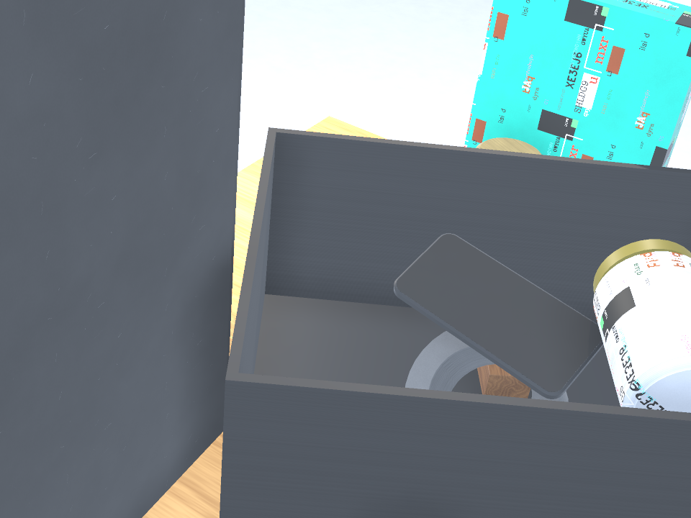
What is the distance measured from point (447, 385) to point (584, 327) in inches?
4.58

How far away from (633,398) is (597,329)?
0.343 feet

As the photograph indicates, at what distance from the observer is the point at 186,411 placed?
0.675m

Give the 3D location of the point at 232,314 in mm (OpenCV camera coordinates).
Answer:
(-100, 49, 860)

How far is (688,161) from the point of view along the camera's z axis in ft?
10.465

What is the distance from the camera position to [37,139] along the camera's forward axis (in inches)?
17.10

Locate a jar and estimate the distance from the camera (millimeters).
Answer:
[647, 323], 608 millimeters

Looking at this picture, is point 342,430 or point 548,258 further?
point 548,258

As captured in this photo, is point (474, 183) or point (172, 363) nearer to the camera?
point (172, 363)

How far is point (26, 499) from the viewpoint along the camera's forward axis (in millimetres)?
534

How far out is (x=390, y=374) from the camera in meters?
0.813

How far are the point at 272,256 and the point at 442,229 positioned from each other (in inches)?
5.96

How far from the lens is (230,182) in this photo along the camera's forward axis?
2.004 feet

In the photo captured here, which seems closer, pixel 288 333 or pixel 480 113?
pixel 288 333

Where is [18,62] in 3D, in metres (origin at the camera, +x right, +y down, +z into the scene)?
(-0.137, -0.082, 0.407)

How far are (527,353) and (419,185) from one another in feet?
0.638

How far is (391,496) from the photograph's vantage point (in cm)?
60.2

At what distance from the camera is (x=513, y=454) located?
57.9cm
